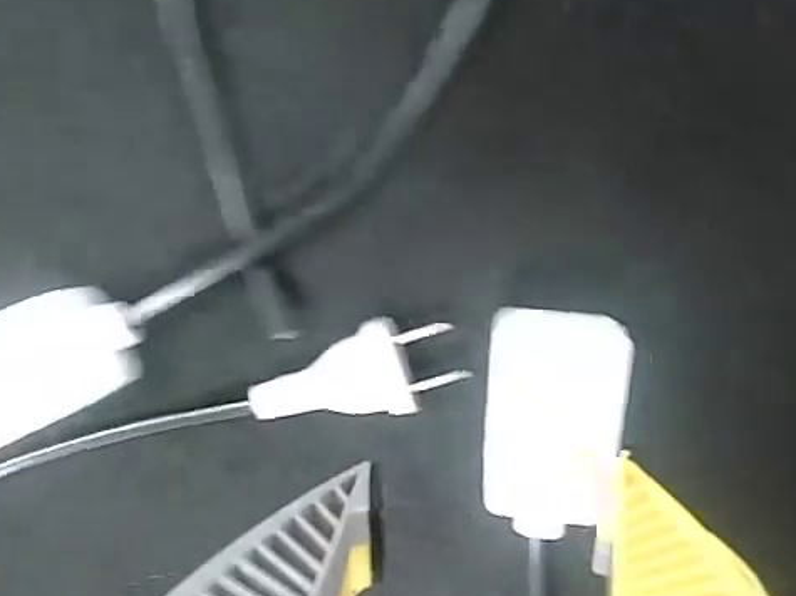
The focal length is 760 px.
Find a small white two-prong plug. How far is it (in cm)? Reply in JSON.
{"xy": [356, 379], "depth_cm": 18.6}
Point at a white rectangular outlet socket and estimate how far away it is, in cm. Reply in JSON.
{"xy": [557, 414], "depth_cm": 17.4}
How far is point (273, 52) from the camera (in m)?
0.183
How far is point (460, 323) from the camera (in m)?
0.194
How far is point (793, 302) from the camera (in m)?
0.185
